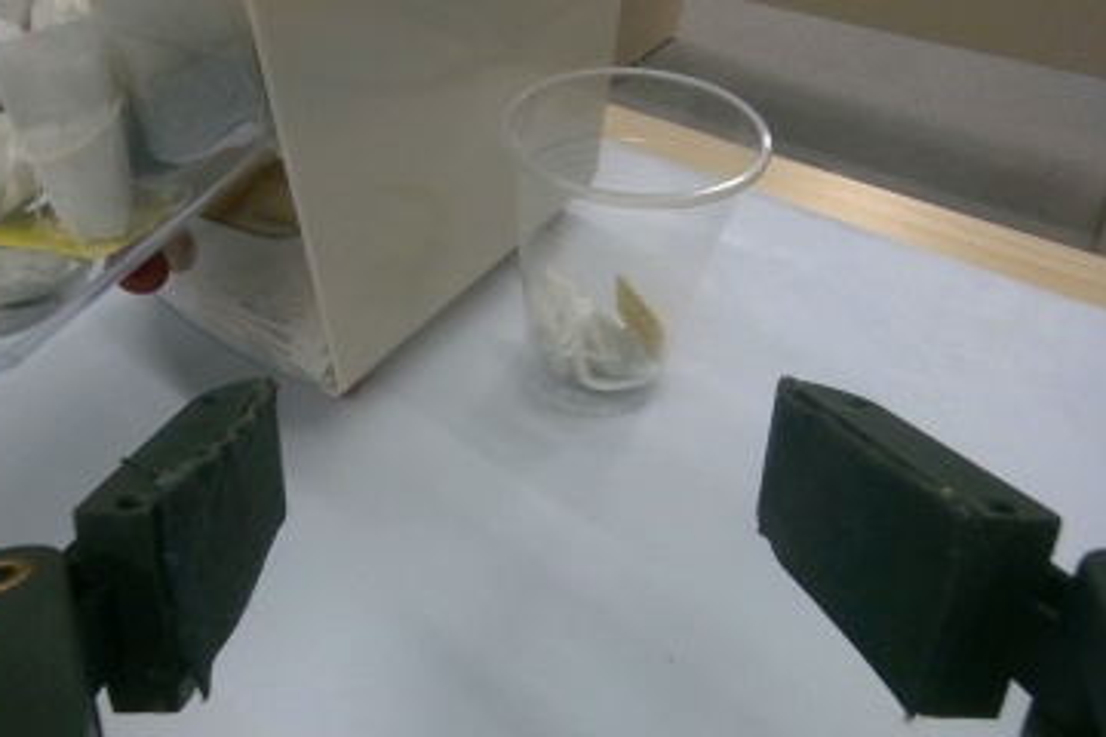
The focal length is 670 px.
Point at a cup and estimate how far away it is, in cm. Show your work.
Pixel: (631, 176)
Edges: (529, 359), (669, 75)
Span in the image = sqrt((669 - 529)^2 + (359 - 75)^2) = 317 px
Real span: about 9.9 cm
Depth = focal length * real span / span in the image = 670 * 9.9 / 317 = 20.9 cm
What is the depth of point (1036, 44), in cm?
117.1
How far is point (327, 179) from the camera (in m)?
0.165
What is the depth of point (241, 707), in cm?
17.1
